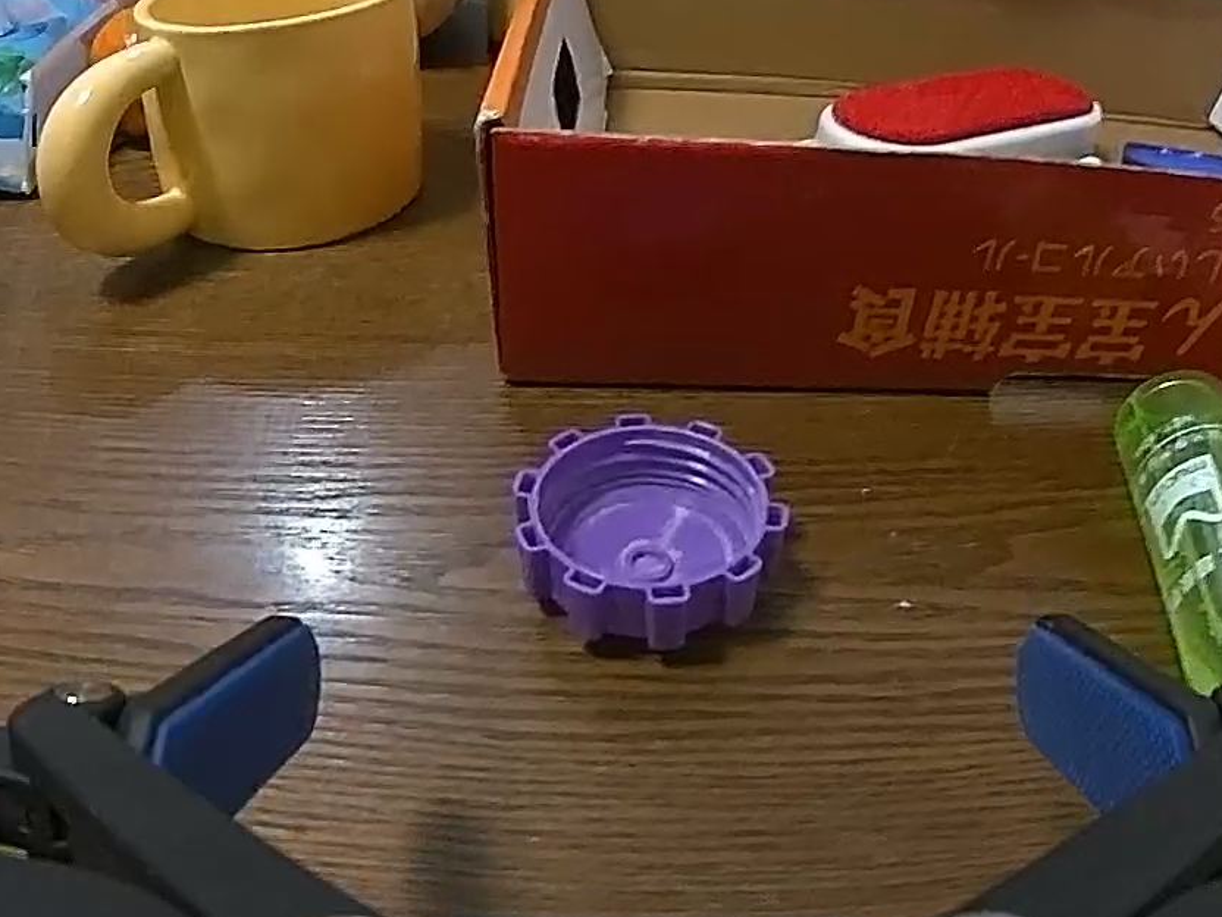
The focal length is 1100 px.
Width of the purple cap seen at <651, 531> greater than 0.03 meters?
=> yes
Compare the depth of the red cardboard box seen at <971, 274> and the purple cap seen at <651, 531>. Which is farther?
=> red cardboard box
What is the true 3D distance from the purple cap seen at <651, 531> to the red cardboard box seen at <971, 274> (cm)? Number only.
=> 10.3
